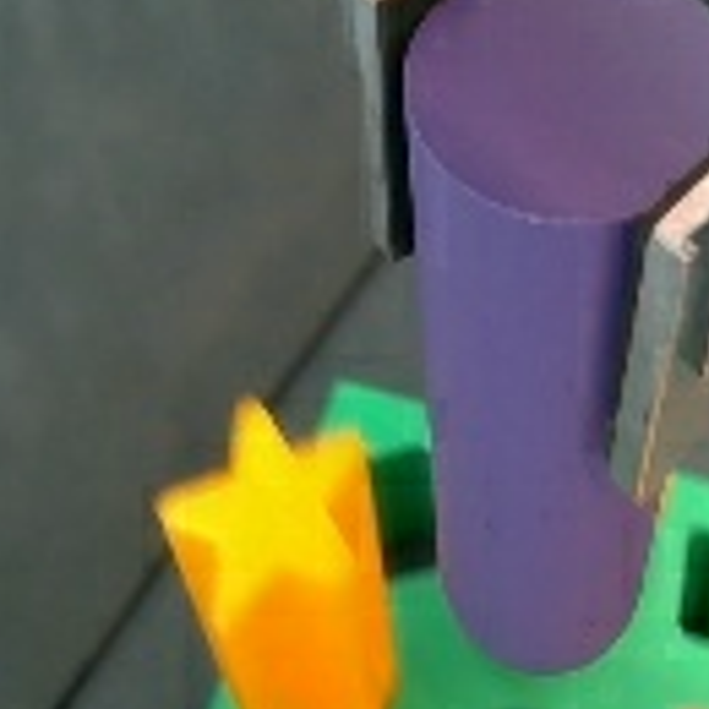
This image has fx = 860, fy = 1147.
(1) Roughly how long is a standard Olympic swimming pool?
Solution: 50 metres
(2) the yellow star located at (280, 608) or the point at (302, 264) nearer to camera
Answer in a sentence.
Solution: I'd say the yellow star located at (280, 608).
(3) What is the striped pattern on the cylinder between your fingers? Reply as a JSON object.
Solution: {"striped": false, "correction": "The cylinder has no stripes; it is plain purple."}
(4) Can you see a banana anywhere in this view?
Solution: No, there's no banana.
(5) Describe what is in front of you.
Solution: A purple cylinder stands between your two gripper fingers, over a green piece that has dark openings in it. To its left is a star-shaped prism in yellow and orange. The surfaces behind them are dark grey, with a dark line running diagonally.
